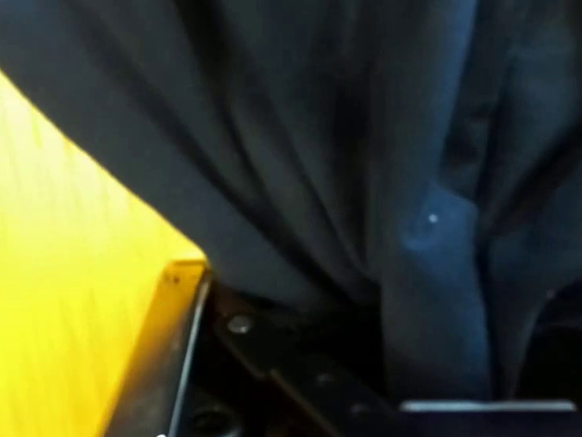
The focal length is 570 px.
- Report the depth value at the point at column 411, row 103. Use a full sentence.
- The point at column 411, row 103 appears at a camera distance of 9.7 cm.
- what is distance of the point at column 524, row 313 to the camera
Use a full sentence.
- The range from the camera to the point at column 524, row 313 is 9.9 cm.
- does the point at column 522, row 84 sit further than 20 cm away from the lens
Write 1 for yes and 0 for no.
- 0
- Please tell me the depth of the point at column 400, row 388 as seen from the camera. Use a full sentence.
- Relative to the camera, the point at column 400, row 388 sits at a depth of 9.1 cm.
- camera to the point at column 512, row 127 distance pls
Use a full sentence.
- The depth of the point at column 512, row 127 is 10.0 cm.
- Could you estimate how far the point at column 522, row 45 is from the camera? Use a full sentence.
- In this image, the depth of the point at column 522, row 45 is roughly 9.8 cm.
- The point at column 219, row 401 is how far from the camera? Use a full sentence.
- The point at column 219, row 401 sits 9.7 cm from the camera.
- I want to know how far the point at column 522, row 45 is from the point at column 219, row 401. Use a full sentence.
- The distance separating the point at column 522, row 45 and the point at column 219, row 401 is roughly 8.0 cm.
